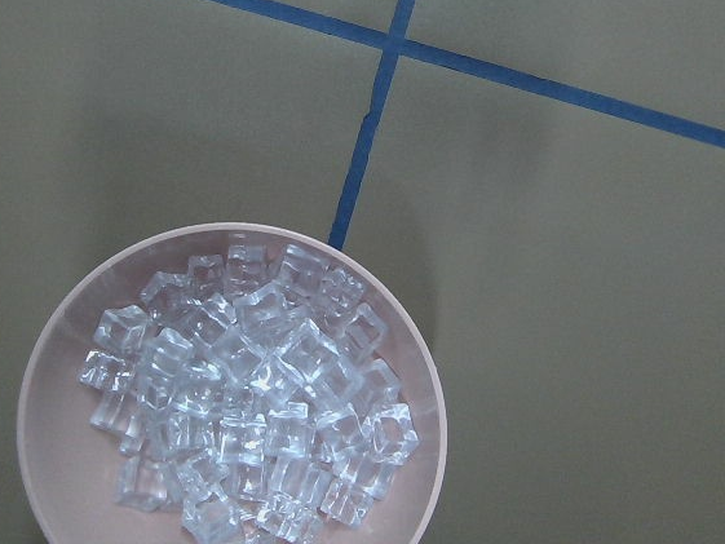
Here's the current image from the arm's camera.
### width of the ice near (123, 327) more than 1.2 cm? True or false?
True

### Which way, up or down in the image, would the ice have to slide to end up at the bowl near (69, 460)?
down

